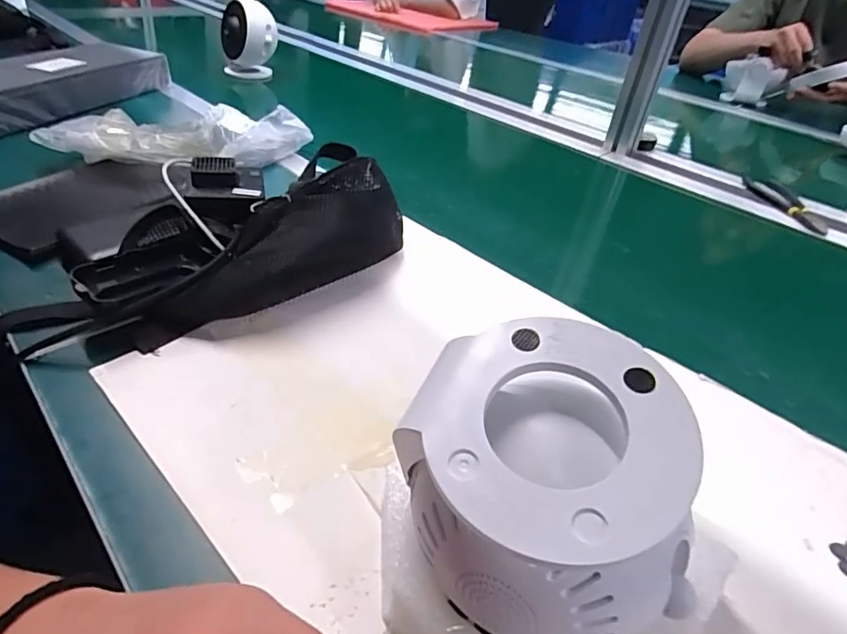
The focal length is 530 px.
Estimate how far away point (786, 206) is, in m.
0.712
